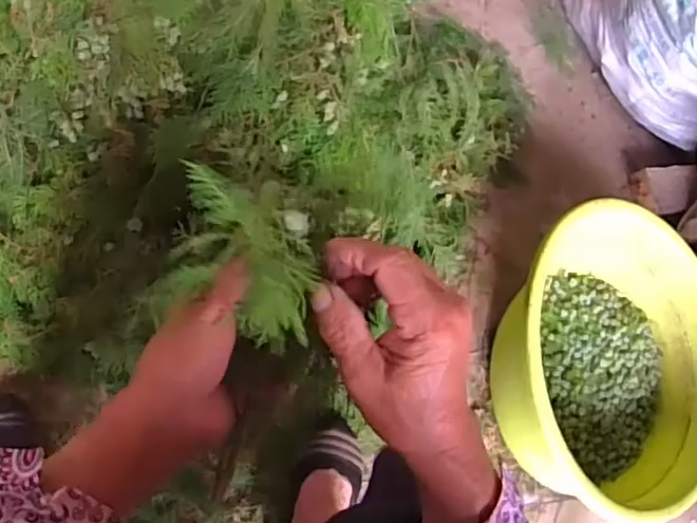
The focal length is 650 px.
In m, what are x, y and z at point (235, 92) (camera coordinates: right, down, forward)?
(-0.130, -0.198, 0.736)

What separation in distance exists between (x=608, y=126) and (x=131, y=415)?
1.216 meters

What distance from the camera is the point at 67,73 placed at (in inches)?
26.53

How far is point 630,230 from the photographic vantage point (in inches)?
36.85

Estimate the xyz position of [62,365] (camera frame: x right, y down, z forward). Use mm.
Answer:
(-328, 128, 702)

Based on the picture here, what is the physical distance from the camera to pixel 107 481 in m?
0.309

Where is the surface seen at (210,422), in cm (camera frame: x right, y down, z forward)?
(-7.2, 8.9, 34.2)

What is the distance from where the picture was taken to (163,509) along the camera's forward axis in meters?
0.717

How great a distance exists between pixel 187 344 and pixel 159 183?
430 mm

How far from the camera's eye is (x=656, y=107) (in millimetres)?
1200

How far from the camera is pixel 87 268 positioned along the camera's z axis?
72.9 cm

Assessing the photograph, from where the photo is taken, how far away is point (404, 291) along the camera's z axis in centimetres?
32.0

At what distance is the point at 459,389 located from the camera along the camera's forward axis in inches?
13.25

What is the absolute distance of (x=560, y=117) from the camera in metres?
1.218
